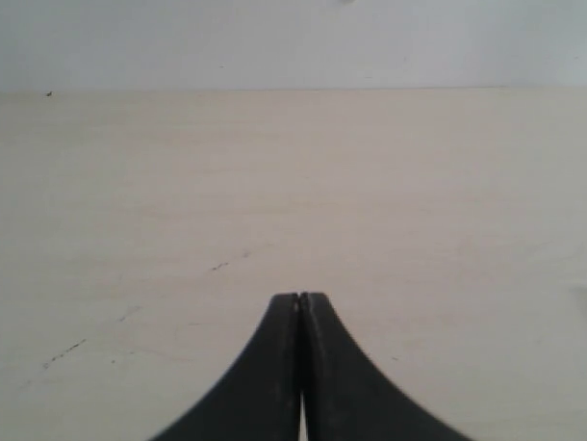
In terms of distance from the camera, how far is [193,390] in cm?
29.3

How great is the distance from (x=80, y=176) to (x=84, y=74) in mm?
225

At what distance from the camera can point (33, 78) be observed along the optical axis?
62.7 cm

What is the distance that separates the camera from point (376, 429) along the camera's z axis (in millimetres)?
64

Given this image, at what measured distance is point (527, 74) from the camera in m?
0.682

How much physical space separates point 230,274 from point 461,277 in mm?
180

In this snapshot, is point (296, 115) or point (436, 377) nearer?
point (436, 377)

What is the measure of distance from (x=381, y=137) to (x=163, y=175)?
25.5 centimetres

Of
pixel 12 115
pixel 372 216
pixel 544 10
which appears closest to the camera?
pixel 372 216

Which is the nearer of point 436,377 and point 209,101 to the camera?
point 436,377

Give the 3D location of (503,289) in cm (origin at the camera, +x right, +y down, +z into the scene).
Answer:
(16.0, 5.2, 36.6)

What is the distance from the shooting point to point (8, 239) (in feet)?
1.310

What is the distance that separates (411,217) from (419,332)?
0.132 m

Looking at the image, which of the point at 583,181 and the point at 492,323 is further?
the point at 583,181

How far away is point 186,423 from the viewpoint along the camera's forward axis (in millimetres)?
67

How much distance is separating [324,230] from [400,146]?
18.2cm

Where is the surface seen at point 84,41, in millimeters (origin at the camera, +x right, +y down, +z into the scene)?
(-267, -228, 602)

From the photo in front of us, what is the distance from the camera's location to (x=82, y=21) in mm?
586

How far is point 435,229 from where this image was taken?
0.421 m

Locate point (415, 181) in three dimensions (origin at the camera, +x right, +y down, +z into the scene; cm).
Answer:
(12.4, -4.0, 48.2)

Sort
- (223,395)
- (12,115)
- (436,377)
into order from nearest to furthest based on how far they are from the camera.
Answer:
(223,395) → (436,377) → (12,115)

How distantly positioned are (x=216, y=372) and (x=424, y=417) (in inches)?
10.00

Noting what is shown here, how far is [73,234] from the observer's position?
40.5 cm
